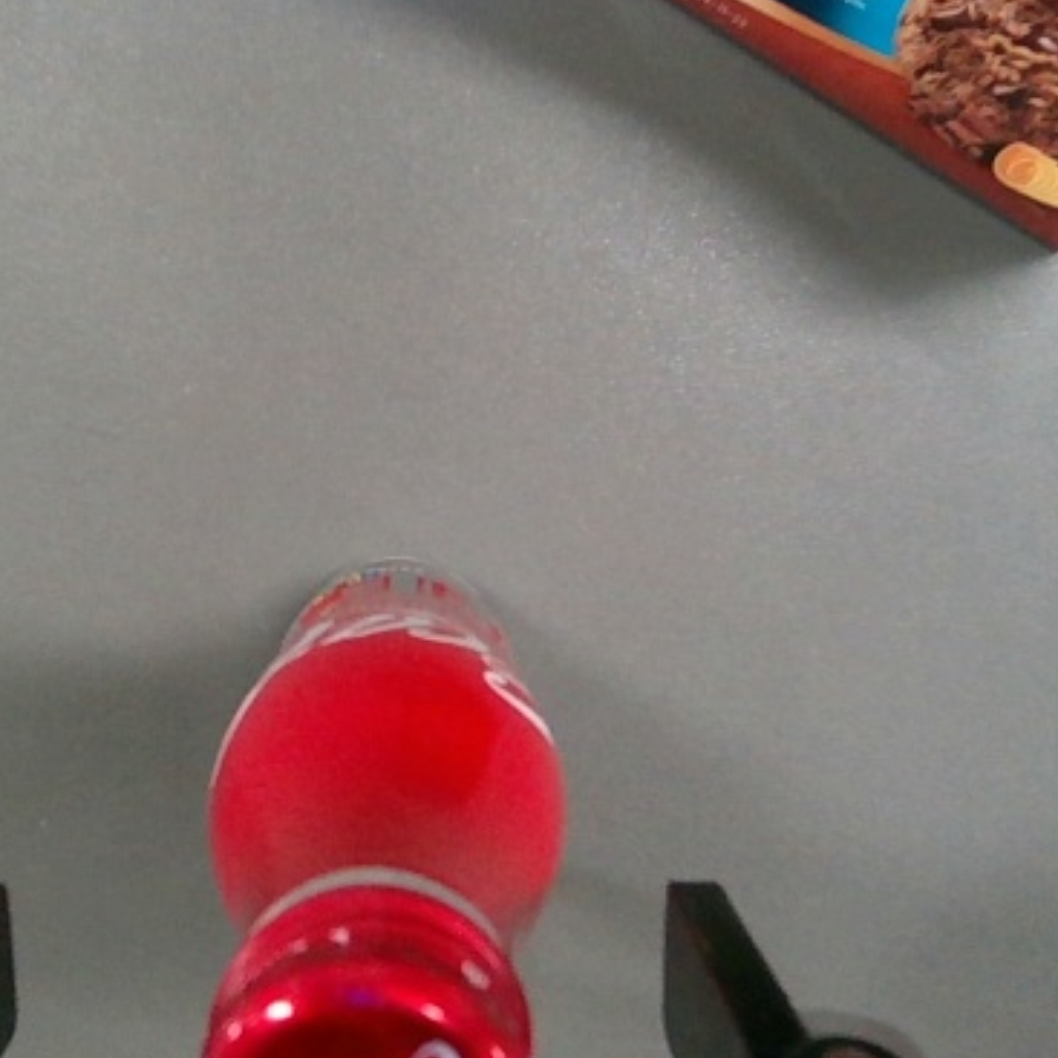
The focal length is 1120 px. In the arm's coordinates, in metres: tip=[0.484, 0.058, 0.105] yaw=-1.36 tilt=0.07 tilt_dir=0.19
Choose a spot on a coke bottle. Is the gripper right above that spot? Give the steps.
Coke bottle: at (384, 955)
Where the gripper would land: (360, 713)
Offset right in the picture ≈ 0.009 m
Offset up in the picture ≈ 0.022 m, ignoring height (the point only appears below the landing spot because of the viewpoint)
Picture right, in the arm's axes = (cos(yaw), sin(yaw)) = (cos(-1.36), sin(-1.36)) = (0.209, -0.978)
Picture up, in the arm's axes = (-sin(yaw), cos(yaw)) = (0.978, 0.209)
Move = offset right × picture right + offset up × picture up = 0.009 × (0.209, -0.978) + 0.022 × (0.978, 0.209) = (0.023, -0.004) m
Target = tip + move = (0.484, 0.058) + (0.023, -0.004) = (0.507, 0.054) m
Length of the move = √(0.023² + (-0.004)²) = 0.023 m
Lined up (within 0.02 m)? 0.023 ≥ 0.02, so no
